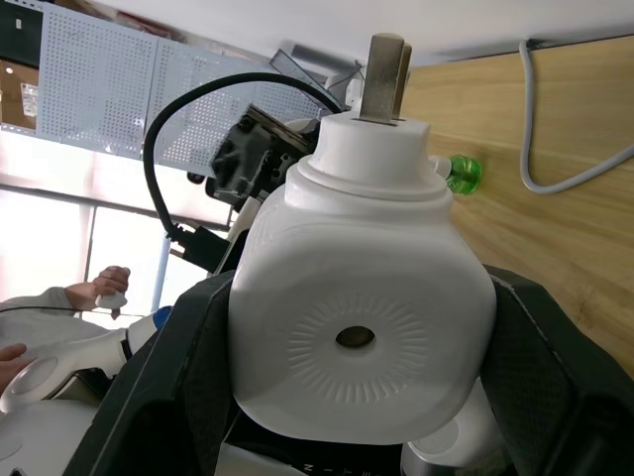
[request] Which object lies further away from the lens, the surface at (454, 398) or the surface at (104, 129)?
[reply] Probably the surface at (104, 129).
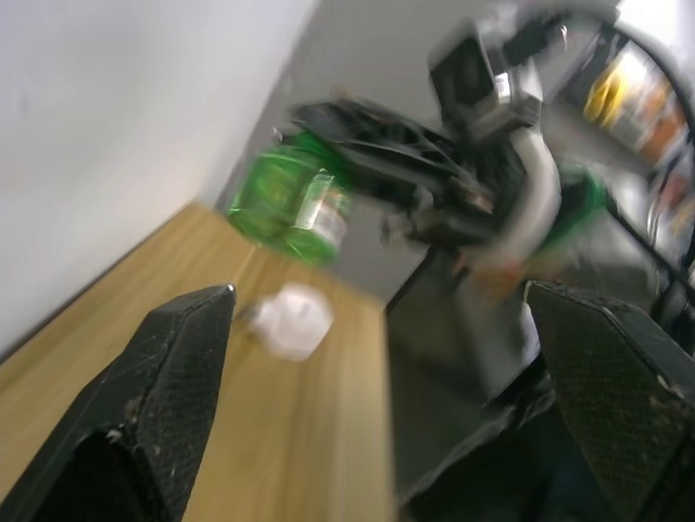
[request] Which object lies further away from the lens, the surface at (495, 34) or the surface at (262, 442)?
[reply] Probably the surface at (262, 442).
